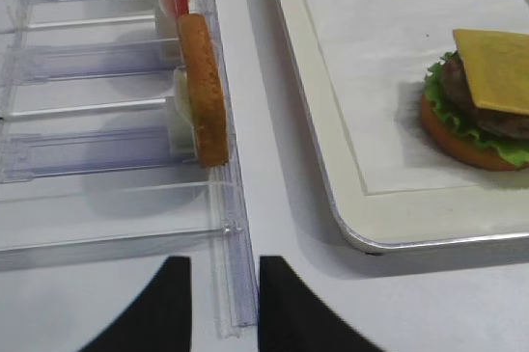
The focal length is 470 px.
Relative to the jaws, the side-to-side position of the meat patty at (456, 82) is 16.0 cm right.
Straight-line range from the fingertips to the bottom bun at (467, 150): 27.0 cm.
Measured along the approach axis, the fingertips are short of the meat patty at (456, 82) by 22.2 cm.
